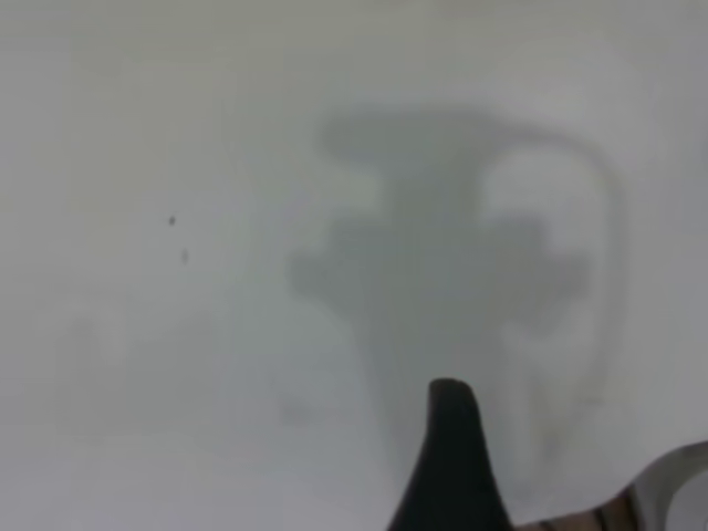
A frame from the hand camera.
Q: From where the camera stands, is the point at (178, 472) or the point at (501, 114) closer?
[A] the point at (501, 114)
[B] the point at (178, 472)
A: A
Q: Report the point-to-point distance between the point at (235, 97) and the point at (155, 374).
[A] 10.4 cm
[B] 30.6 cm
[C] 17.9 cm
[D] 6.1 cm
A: C
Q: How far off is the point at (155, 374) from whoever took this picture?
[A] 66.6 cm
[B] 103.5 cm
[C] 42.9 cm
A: C
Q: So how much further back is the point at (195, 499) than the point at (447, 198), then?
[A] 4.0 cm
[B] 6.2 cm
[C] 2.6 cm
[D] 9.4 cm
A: B
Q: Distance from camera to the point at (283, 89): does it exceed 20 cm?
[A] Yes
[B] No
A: A
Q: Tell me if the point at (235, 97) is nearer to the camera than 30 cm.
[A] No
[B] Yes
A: A
